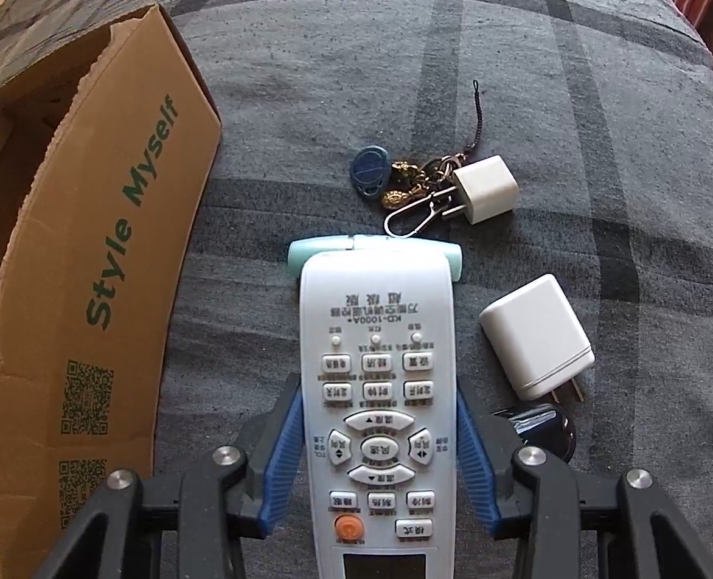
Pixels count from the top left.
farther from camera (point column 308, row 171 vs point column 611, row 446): Point column 308, row 171.
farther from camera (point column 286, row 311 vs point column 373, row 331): Point column 286, row 311.
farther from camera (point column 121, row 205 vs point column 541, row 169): Point column 541, row 169.
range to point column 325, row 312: 11.3 centimeters.
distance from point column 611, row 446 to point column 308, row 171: 23.8 centimeters.
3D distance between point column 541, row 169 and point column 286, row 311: 17.7 centimeters.
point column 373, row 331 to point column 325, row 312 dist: 1.6 centimeters.
